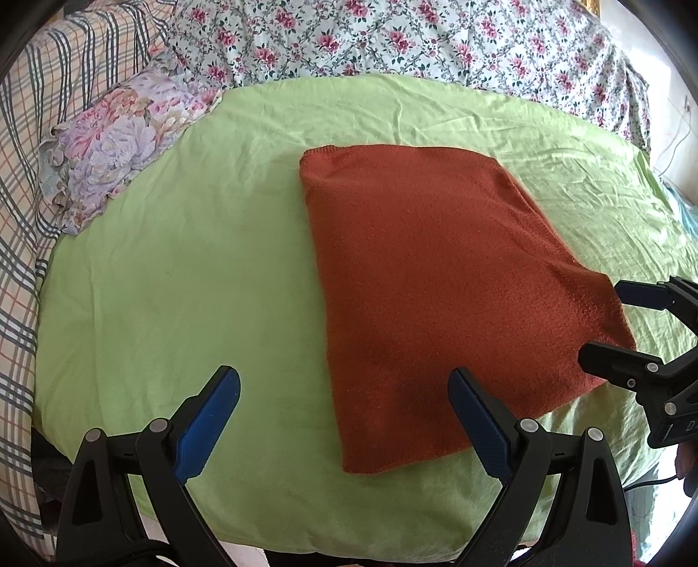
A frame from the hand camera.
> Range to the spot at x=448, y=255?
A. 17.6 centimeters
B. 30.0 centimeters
A.
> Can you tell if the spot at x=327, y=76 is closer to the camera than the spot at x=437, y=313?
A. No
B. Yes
A.
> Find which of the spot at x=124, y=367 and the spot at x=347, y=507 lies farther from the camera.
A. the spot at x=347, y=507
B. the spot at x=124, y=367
B.
